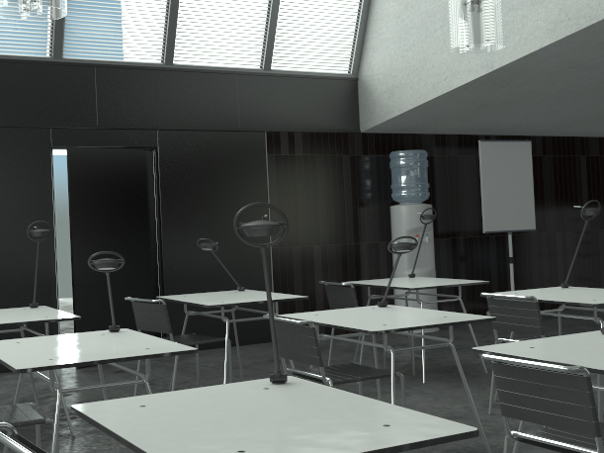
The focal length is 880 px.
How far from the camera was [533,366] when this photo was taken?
2.64m

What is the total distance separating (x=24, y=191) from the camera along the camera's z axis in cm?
710

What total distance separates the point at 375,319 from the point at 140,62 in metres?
4.29

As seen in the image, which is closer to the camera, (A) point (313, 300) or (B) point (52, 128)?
(B) point (52, 128)

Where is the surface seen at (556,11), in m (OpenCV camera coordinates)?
(1.88, -1.59, 6.50)

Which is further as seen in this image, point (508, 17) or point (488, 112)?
point (488, 112)

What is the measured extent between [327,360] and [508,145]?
3457 millimetres

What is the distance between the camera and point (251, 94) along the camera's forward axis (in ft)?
26.7

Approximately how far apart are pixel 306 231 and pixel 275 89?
1.39 meters

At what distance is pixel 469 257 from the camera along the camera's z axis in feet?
30.9

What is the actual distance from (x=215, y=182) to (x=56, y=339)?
13.7 ft

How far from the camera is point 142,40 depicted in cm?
758

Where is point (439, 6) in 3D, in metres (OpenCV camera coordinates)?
(1.20, -1.92, 7.65)

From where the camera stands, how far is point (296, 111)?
8388 millimetres

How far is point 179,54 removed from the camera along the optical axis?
7.81 metres

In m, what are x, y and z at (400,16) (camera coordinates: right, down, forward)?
(0.92, -1.95, 8.13)

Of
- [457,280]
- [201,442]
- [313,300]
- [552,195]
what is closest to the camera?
[201,442]

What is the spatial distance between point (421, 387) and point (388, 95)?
3.38m

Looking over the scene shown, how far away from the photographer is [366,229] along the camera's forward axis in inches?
345

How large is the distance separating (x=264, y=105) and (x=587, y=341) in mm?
5372

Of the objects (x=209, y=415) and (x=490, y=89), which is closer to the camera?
(x=209, y=415)

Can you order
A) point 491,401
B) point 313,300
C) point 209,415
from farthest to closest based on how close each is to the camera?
point 313,300 → point 491,401 → point 209,415

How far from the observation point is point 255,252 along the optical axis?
8.15 meters
